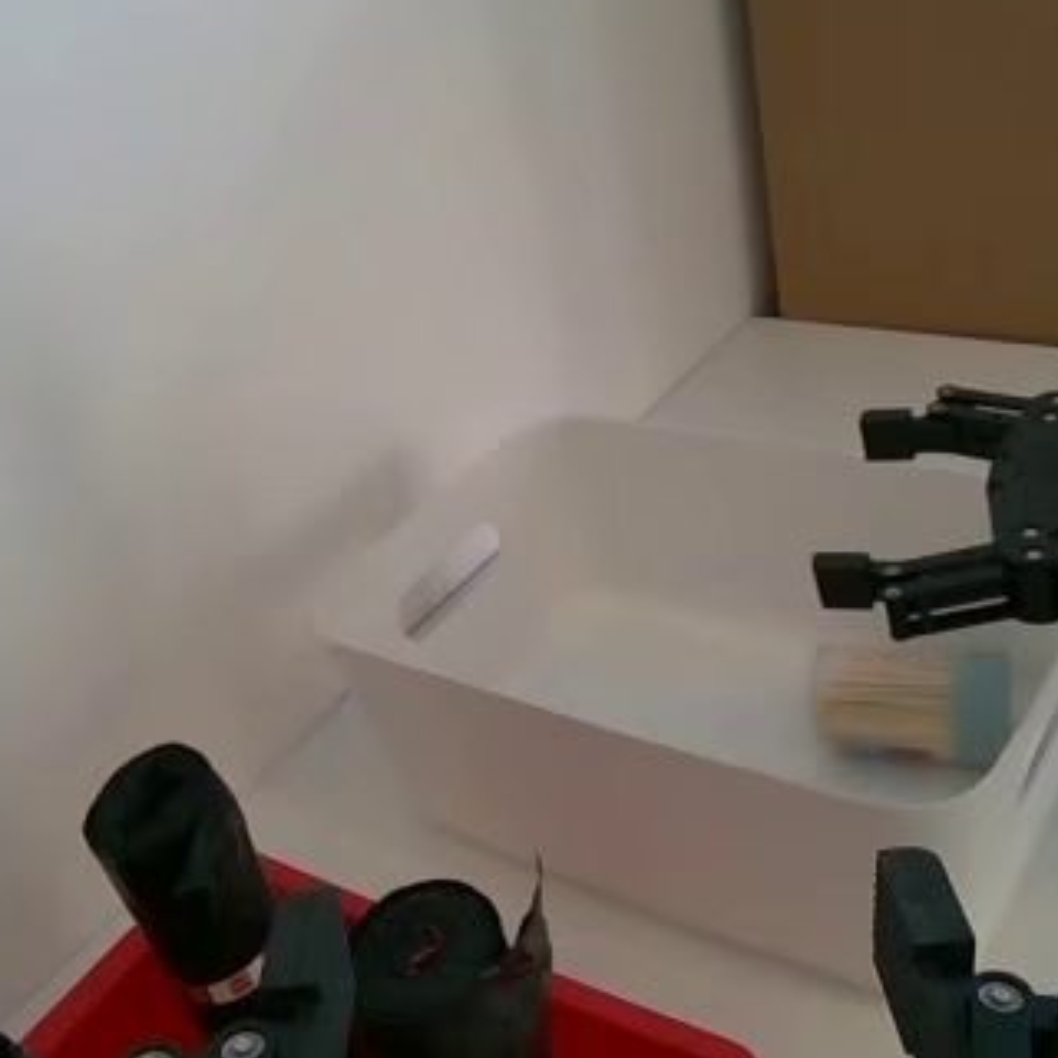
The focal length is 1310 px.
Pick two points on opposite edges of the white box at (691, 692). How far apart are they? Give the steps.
Real span: about 21.5 cm
Edges: (621, 893), (776, 450)
Span in pixels = sqrt((776 - 621)^2 + (893 - 450)^2) = 469 px
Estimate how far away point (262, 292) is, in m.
0.611
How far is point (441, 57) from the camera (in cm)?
67.7
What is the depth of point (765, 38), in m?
0.875
